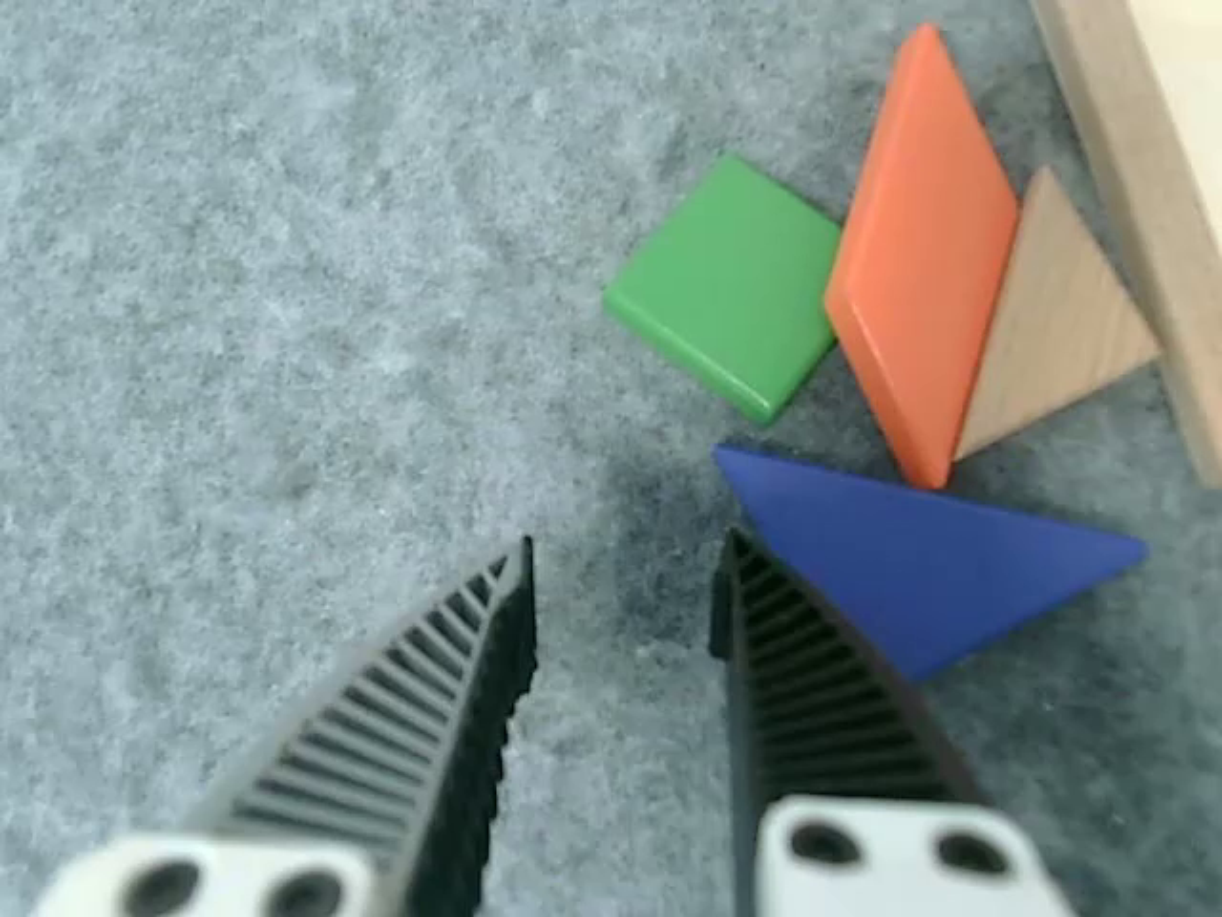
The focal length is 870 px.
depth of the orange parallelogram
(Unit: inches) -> About 4.8 inches.
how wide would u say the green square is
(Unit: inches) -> About 1.3 inches.
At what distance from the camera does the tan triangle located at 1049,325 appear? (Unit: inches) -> About 4.9 inches.
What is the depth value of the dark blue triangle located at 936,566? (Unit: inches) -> About 4.8 inches.
